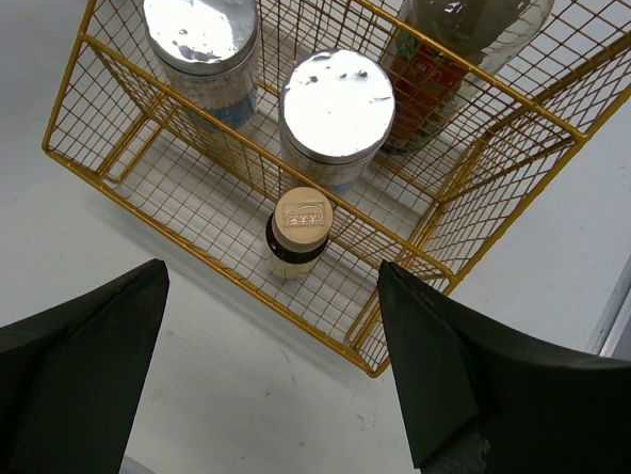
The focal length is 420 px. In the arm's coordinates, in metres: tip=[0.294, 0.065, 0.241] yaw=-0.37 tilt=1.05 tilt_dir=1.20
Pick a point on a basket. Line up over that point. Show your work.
Basket: at (429, 212)
Going straight down, the gripper lands at: (279, 283)
Gap right in the image ≈ 0.134 m
Gap up in the image ≈ 0.064 m
Image right, in the arm's axes = (cos(yaw), sin(yaw)) = (cos(-0.37), sin(-0.37)) = (0.932, -0.362)
Image up, in the arm's axes = (-sin(yaw), cos(yaw)) = (0.362, 0.932)
Move = gap right · image right + gap up · image up = 0.134 · (0.932, -0.362) + 0.064 · (0.362, 0.932) = (0.148, 0.011) m
Goal = tip + move = (0.294, 0.065) + (0.148, 0.011) = (0.442, 0.076) m
Distance to move = √(0.148² + 0.011²) = 0.148 m
Lined up already (within 0.02 m)? 0.148 ≥ 0.02, so no
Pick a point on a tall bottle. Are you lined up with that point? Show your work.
Tall bottle: at (483, 9)
Going straight down, the gripper lands at: (279, 283)
Gap right in the image ≈ 0.090 m
Gap up in the image ≈ 0.115 m
Image right, in the arm's axes = (cos(yaw), sin(yaw)) = (cos(-0.37), sin(-0.37)) = (0.932, -0.362)
Image up, in the arm's axes = (-sin(yaw), cos(yaw)) = (0.362, 0.932)
Move = gap right · image right + gap up · image up = 0.090 · (0.932, -0.362) + 0.115 · (0.362, 0.932) = (0.126, 0.075) m
Goal = tip + move = (0.294, 0.065) + (0.126, 0.075) = (0.420, 0.140) m
Distance to move = √(0.126² + 0.075²) = 0.147 m
Lined up (within 0.02 m)? 0.147 ≥ 0.02, so no
